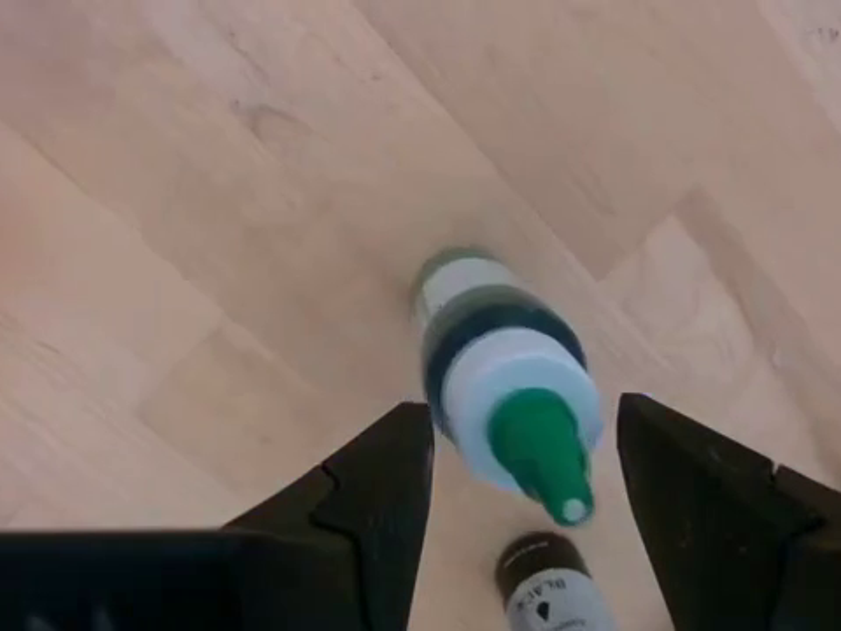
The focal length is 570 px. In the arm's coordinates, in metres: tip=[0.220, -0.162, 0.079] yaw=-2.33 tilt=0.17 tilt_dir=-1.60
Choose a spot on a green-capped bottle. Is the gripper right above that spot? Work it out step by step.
Green-capped bottle: pixel (505, 379)
Where the gripper would land: (526, 414)
Gap right in the image ≈ -0.006 m
Gap up in the image ≈ 0.009 m
Image right, in the arm's axes = (cos(yaw), sin(yaw)) = (cos(-2.33), sin(-2.33)) = (-0.688, -0.725)
Image up, in the arm's axes = (-sin(yaw), cos(yaw)) = (0.725, -0.688)
Move = gap right · image right + gap up · image up = -0.006 · (-0.688, -0.725) + 0.009 · (0.725, -0.688) = (0.011, -0.002) m
Goal = tip + move = (0.220, -0.162) + (0.011, -0.002) = (0.231, -0.164) m
Length of the move = √(0.011² + (-0.002)²) = 0.011 m
Lined up (within 0.02 m)? 0.011 < 0.02, so yes
